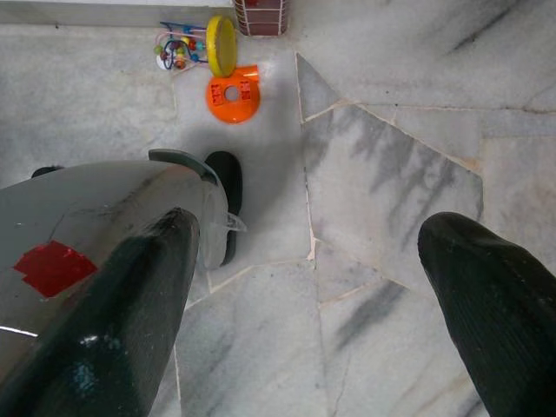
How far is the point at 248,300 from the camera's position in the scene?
66.2 centimetres

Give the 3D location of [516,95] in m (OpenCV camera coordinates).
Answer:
(0.424, -0.189, 0.624)

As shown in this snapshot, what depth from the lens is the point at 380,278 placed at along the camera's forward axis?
664 mm

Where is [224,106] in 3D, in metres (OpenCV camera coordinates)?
(-0.088, -0.162, 0.593)

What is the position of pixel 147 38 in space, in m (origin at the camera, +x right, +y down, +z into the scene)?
(-0.218, -0.276, 0.593)

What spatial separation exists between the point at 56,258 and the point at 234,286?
0.556m

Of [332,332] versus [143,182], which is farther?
[332,332]

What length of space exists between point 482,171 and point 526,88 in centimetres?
16.0

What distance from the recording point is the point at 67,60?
60.1 centimetres

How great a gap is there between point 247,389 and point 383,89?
2.034 ft

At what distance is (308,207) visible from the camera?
0.644 meters

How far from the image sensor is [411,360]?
0.686m

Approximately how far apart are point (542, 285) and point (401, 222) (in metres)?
0.618

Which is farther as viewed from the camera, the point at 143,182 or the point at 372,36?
the point at 372,36

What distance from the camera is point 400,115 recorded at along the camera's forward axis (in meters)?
0.627

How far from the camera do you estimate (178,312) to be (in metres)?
0.091

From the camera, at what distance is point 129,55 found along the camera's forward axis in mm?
598

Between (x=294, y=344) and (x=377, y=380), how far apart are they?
18.2 cm

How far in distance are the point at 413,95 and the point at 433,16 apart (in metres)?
0.130

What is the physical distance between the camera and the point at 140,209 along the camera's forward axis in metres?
0.155

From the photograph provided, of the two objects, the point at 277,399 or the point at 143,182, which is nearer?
the point at 143,182
